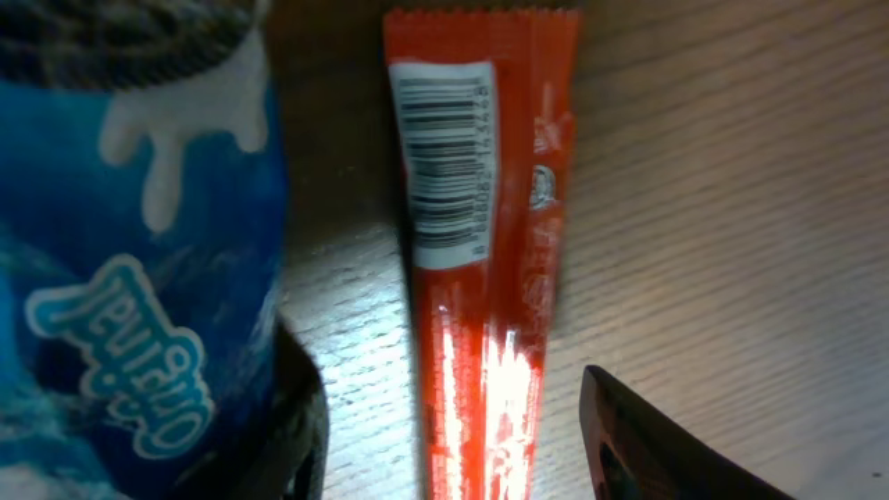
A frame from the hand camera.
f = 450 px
Is the fingertip distance to the blue pack shorter than 100 millimetres? Reply YES or NO.

YES

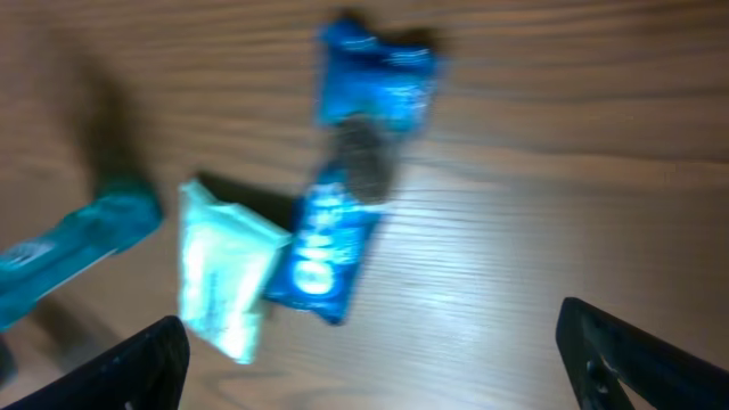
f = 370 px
Is the fingertip distance to the blue pack @ <381, 73> shorter than 55 millimetres? Reply YES or NO.

NO

